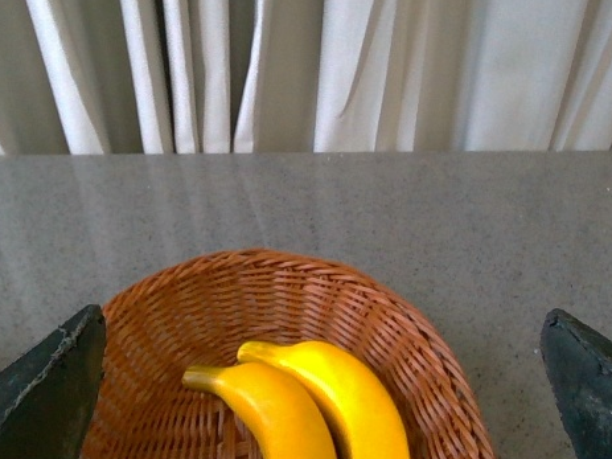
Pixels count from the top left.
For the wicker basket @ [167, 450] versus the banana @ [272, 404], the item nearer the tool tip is the banana.
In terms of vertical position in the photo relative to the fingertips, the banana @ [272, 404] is further down.
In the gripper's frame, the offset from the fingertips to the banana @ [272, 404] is 1.2 cm left, 16.6 cm down and 11.7 cm forward.
